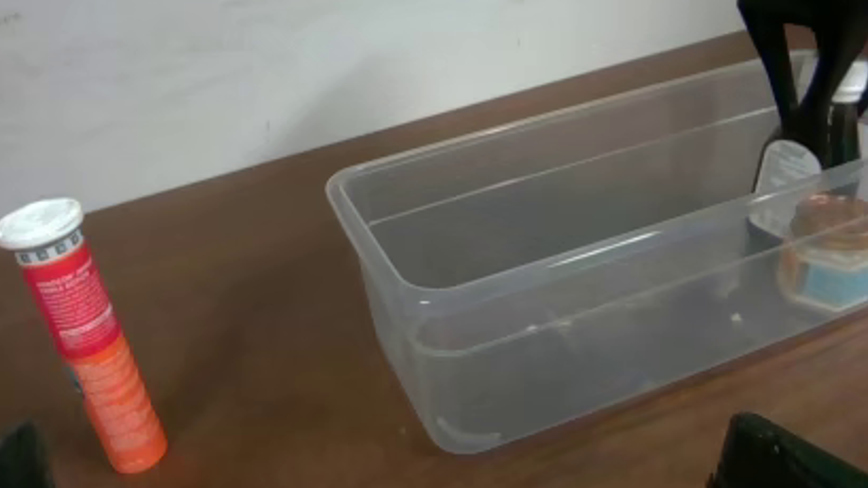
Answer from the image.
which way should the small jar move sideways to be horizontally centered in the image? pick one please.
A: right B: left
B

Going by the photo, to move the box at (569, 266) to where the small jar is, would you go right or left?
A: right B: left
A

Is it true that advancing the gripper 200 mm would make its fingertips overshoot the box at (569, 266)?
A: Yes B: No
A

